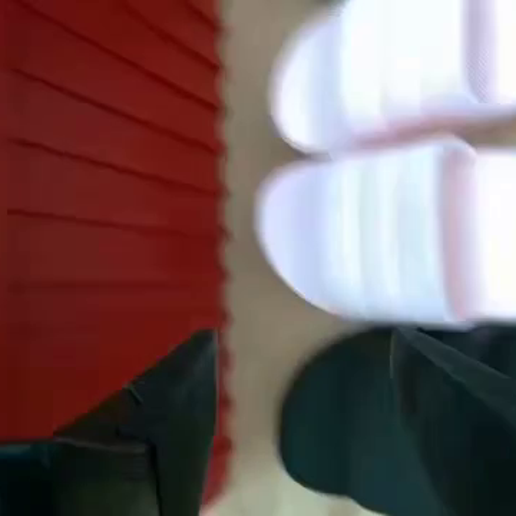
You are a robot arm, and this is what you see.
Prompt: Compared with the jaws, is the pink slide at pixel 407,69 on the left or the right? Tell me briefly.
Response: Going by the photo, right.

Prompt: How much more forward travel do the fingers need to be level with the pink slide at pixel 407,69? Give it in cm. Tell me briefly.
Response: Around 15.4cm forward.

